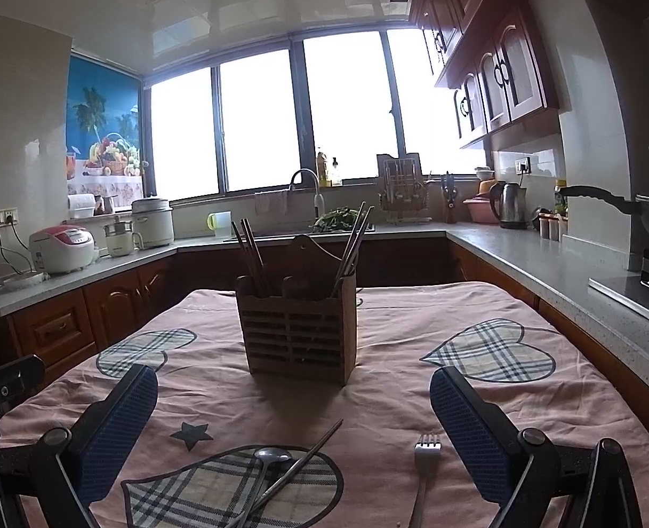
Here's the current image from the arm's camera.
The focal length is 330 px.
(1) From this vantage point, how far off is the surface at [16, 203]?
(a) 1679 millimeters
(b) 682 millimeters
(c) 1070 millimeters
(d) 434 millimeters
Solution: (c) 1070 millimeters
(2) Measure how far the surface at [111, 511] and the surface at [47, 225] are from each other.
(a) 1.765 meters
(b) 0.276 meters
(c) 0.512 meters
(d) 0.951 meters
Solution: (a) 1.765 meters
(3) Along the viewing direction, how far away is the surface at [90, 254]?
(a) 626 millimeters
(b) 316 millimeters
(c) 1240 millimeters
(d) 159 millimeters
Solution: (c) 1240 millimeters
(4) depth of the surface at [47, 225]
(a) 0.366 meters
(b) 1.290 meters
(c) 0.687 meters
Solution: (b) 1.290 meters
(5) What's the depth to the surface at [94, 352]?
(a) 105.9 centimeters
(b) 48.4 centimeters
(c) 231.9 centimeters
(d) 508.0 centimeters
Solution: (a) 105.9 centimeters
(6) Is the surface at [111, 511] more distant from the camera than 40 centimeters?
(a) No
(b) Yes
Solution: (a) No
